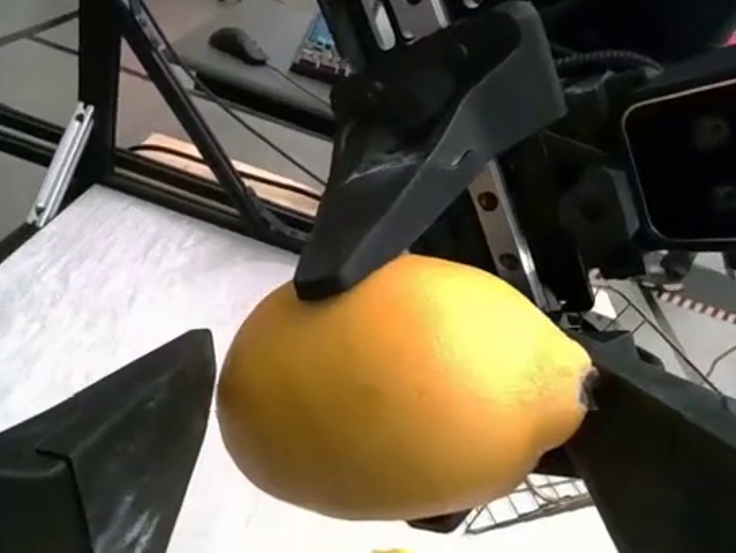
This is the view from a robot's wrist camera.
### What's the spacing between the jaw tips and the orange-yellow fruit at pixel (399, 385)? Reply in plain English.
The orange-yellow fruit at pixel (399, 385) lies roughly 0.024 metres from the fingertips.

